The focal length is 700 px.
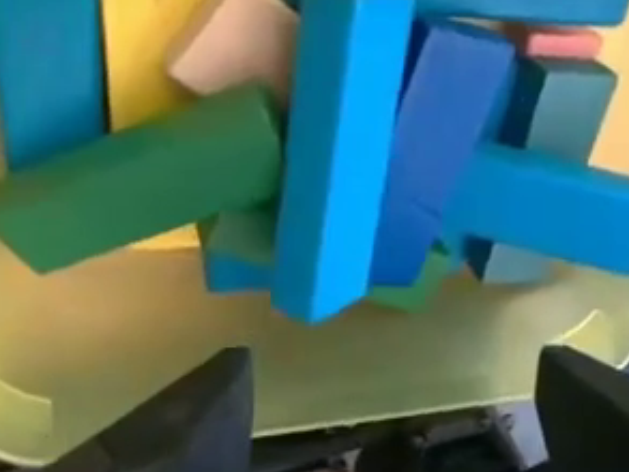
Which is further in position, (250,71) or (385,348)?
(385,348)

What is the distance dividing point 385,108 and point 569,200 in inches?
2.77

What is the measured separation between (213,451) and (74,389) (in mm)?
117

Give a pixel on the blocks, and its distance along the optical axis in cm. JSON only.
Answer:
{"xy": [344, 142], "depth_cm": 14.1}

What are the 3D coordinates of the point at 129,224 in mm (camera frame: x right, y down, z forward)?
(-43, -3, 163)

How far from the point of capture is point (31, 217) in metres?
0.158

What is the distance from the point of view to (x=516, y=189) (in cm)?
18.6

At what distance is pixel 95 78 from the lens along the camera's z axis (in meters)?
0.163

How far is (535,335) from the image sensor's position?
0.726 feet

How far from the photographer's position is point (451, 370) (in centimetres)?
22.0

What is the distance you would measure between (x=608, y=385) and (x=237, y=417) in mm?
49

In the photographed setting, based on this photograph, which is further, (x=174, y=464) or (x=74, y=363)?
(x=74, y=363)

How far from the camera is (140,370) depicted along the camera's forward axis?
0.191 m

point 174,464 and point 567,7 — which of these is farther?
point 567,7

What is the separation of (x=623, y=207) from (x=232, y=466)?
0.136 meters

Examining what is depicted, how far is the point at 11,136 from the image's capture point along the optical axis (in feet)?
0.532

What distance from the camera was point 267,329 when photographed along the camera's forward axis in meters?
0.206

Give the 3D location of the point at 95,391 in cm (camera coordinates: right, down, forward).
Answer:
(-5.8, 4.2, 18.5)
